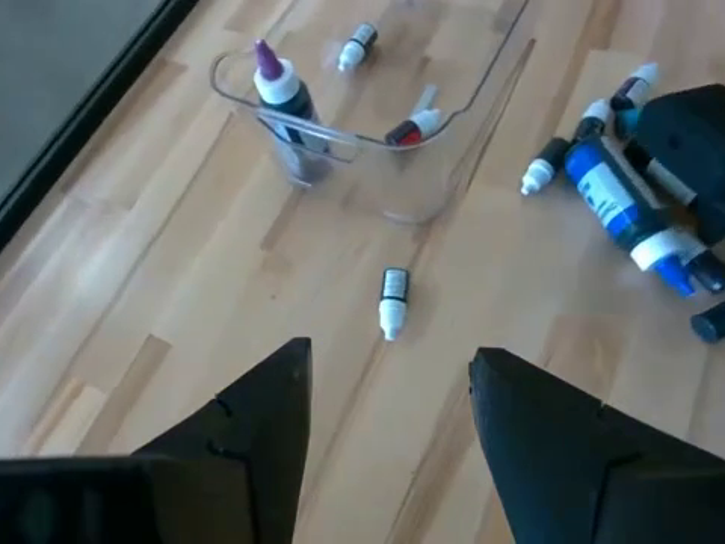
checking depth order, point x=76, y=399 or point x=109, y=127 nearer the camera? Tell me briefly. Checking point x=76, y=399 against point x=109, y=127, the one with less depth is point x=76, y=399.
How long would a straight line from point x=76, y=399 to point x=230, y=165 be? Tell me briefly. The direct distance between point x=76, y=399 and point x=230, y=165 works out to 22.2cm.
What's the range from the camera to point x=230, y=165? Tell me briefly. In this image, the depth of point x=230, y=165 is roughly 42.3cm.
Determine whether point x=697, y=366 is positioned farther from the camera than point x=41, y=256. No
Can you measure point x=109, y=127 to point x=656, y=157? Tell me briefly. The distance separating point x=109, y=127 and point x=656, y=157 is roughly 46.1cm.
Find the distance between point x=706, y=88 and the camera. Tell me briefly. From the viewpoint of this photo, point x=706, y=88 is 24.5cm away.
What's the camera's distance to point x=656, y=157? Tell me briefly. The range from the camera to point x=656, y=157 is 24.9cm.
